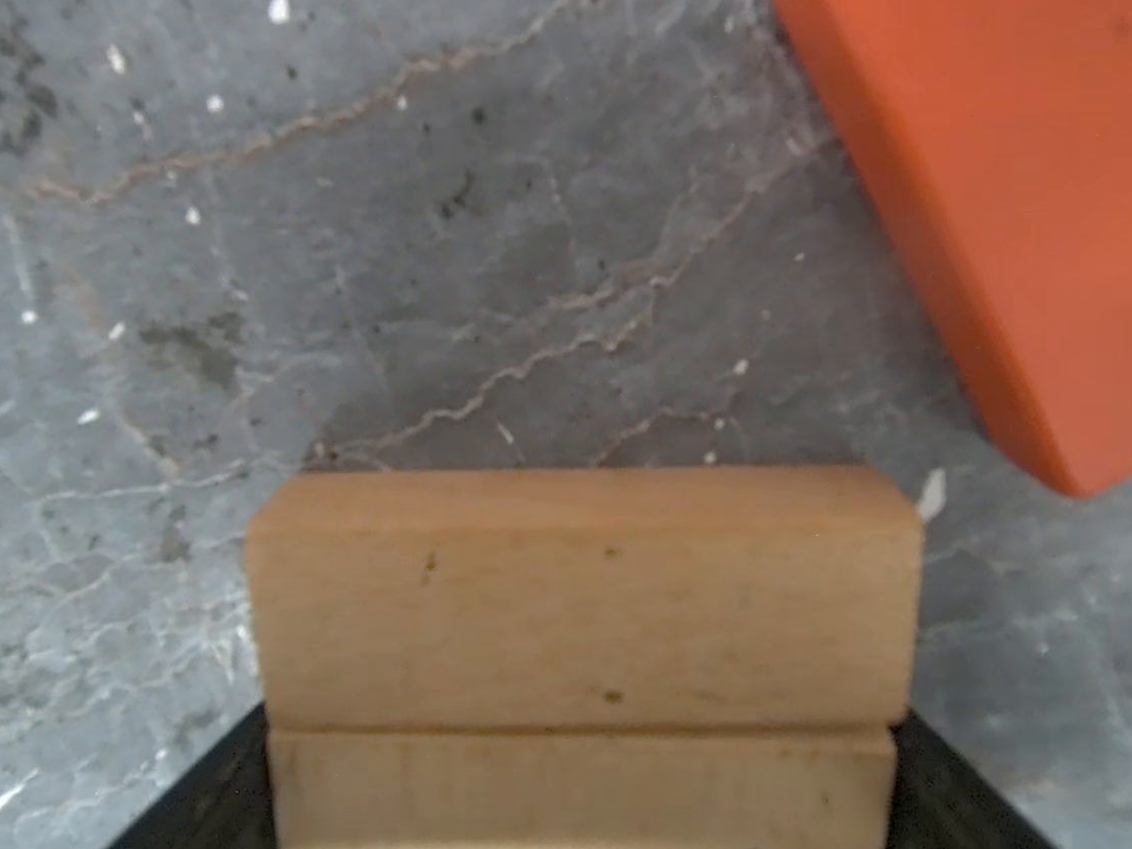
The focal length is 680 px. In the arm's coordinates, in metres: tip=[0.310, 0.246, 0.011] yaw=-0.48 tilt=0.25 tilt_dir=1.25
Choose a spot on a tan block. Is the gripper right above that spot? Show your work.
Tan block: pixel (582, 818)
Going straight down, the gripper lands at: (576, 734)
Offset right in the picture ≈ 0.001 m
Offset up in the picture ≈ 0.002 m
Picture right, in the arm's axes = (cos(yaw), sin(yaw)) = (cos(-0.48), sin(-0.48)) = (0.887, -0.462)
Picture up, in the arm's axes = (-sin(yaw), cos(yaw)) = (0.462, 0.887)
Move = offset right * picture right + offset up * picture up = 0.001 * (0.887, -0.462) + 0.002 * (0.462, 0.887) = (0.002, 0.001) m
Goal = tip + move = (0.310, 0.246) + (0.002, 0.001) = (0.312, 0.247) m
Length of the move = sqrt(0.002^2 + 0.001^2) = 0.002 m
Lined up (within 0.02 m)? 0.002 < 0.02, so yes
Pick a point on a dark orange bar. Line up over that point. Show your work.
Dark orange bar: pixel (1052, 125)
Going straight down, the gripper lands at: (576, 734)
Offset right in the picture ≈ 0.046 m
Offset up in the picture ≈ 0.075 m
Picture right, in the arm's axes = (cos(yaw), sin(yaw)) = (cos(-0.48), sin(-0.48)) = (0.887, -0.462)
Picture up, in the arm's axes = (-sin(yaw), cos(yaw)) = (0.462, 0.887)
Move = offset right * picture right + offset up * picture up = 0.046 * (0.887, -0.462) + 0.075 * (0.462, 0.887) = (0.075, 0.045) m
Goal = tip + move = (0.310, 0.246) + (0.075, 0.045) = (0.385, 0.291) m
Length of the move = sqrt(0.075^2 + 0.045^2) = 0.087 m
Lined up already (within 0.02 m)? 0.087 >= 0.02, so no
